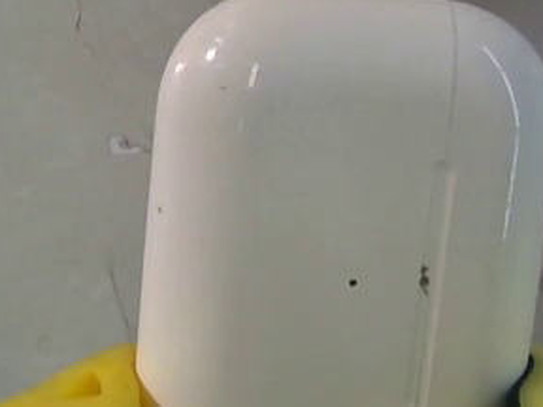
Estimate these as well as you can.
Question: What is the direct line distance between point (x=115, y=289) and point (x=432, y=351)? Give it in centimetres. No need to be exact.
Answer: approx 15 cm

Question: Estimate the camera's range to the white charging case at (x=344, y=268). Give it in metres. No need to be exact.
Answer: About 0.08 m.

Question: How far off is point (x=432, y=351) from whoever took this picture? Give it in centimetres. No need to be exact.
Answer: I'd estimate 8 cm.

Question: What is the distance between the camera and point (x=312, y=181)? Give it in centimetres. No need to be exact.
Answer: Estimated at 7 cm.

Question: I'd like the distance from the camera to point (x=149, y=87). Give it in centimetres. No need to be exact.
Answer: Approximately 22 cm.

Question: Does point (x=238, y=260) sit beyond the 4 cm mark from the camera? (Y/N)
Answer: Y

